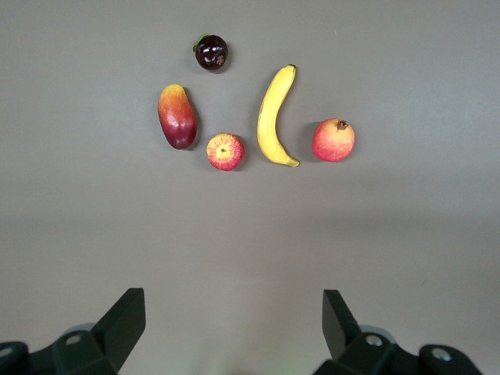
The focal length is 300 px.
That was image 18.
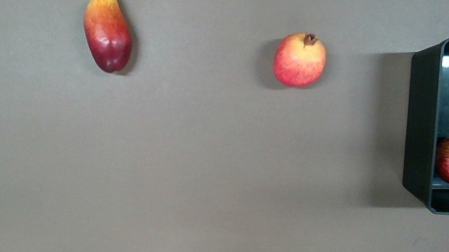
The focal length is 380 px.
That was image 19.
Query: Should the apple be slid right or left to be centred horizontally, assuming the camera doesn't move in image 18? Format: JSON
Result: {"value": "left"}
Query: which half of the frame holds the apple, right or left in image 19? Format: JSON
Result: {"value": "right"}
